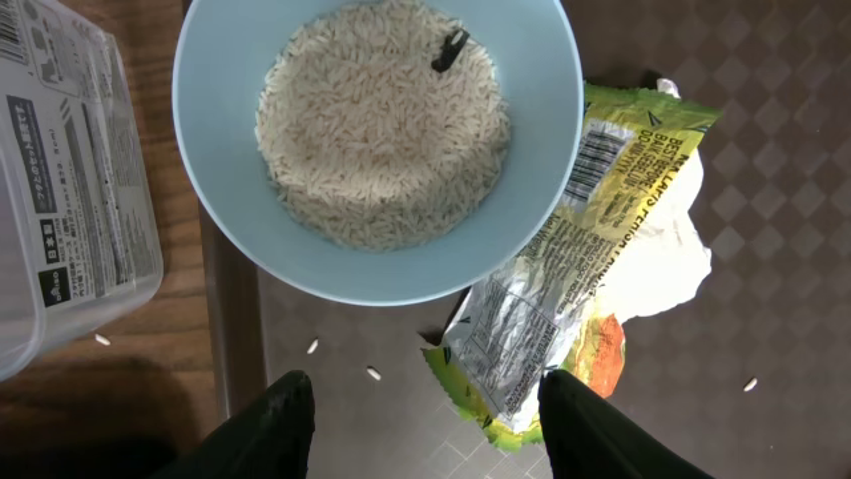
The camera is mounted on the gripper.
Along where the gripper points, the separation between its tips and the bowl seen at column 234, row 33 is 0.082 m.
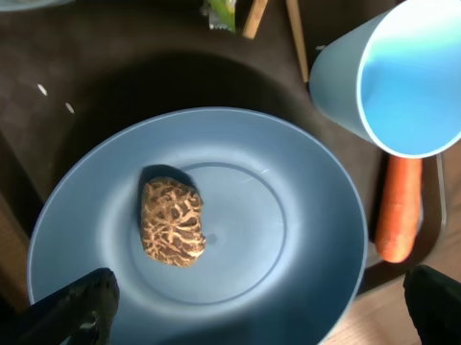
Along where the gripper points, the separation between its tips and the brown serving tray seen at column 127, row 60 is 0.130 m.
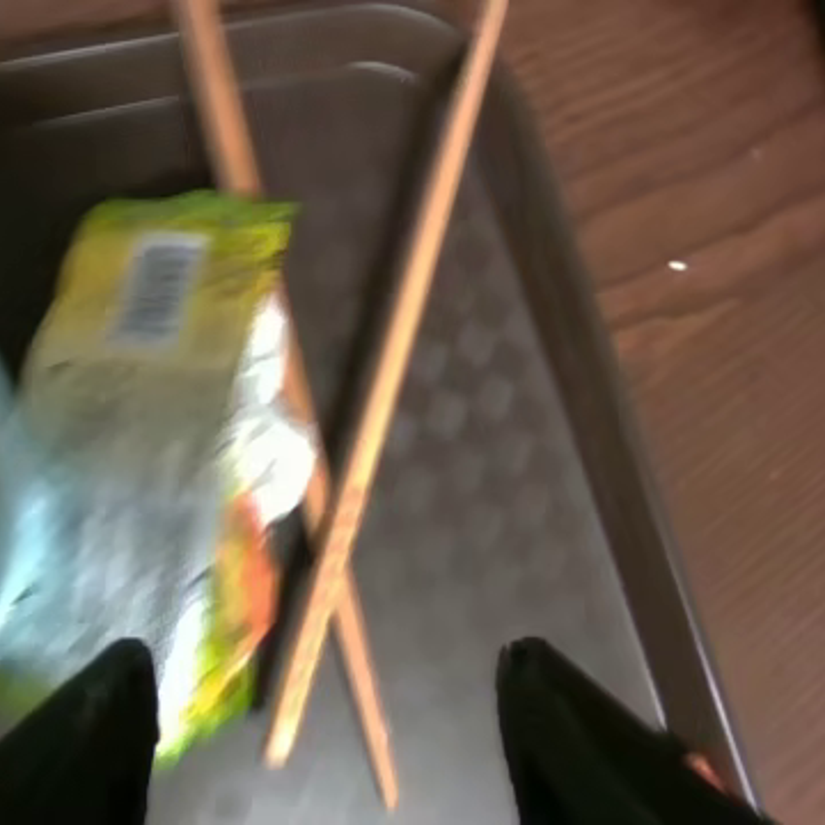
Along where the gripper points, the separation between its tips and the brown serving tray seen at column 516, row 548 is 0.118 m.
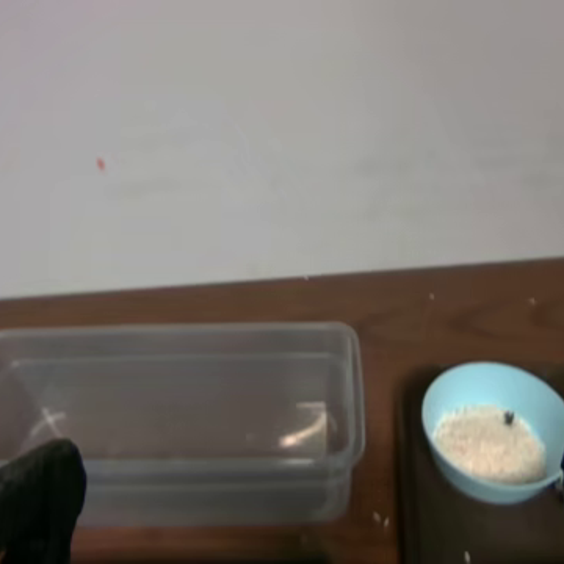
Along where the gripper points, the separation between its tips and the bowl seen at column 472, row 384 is 0.299 m.
